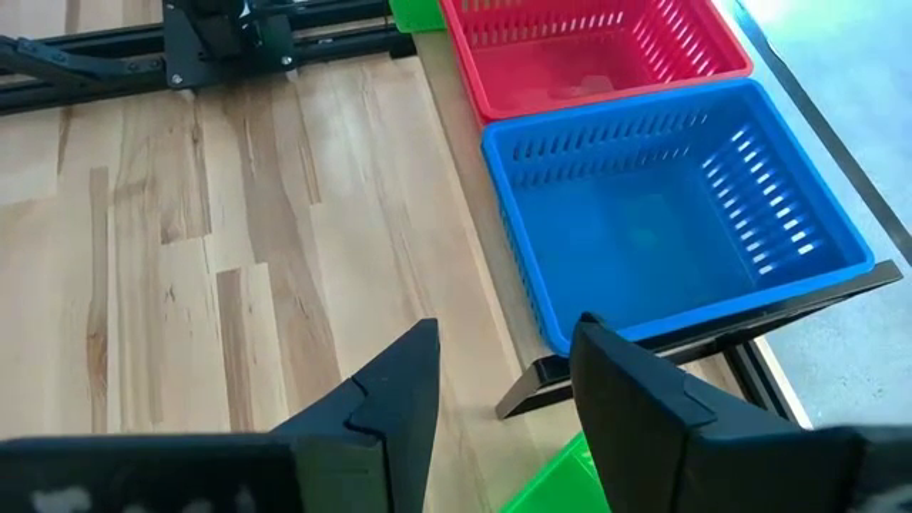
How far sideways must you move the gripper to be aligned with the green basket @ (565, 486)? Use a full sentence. The TCP must translate sideways to align with the green basket @ (565, 486), by 6.3 centimetres to the right.
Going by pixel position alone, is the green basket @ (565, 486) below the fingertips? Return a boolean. True.
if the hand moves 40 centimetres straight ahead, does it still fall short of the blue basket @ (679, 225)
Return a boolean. False
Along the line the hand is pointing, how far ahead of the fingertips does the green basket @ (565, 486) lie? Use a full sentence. Only counting the approach direction, the green basket @ (565, 486) is forward of the fingertip plane by 17.3 centimetres.
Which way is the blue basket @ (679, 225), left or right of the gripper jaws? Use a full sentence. To line up with the blue basket @ (679, 225), the gripper must shift right.
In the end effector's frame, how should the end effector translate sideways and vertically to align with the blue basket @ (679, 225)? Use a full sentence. Aligning the claw with the blue basket @ (679, 225) in gripper coordinates takes 17.3 centimetres to the right and 6.0 centimetres down.
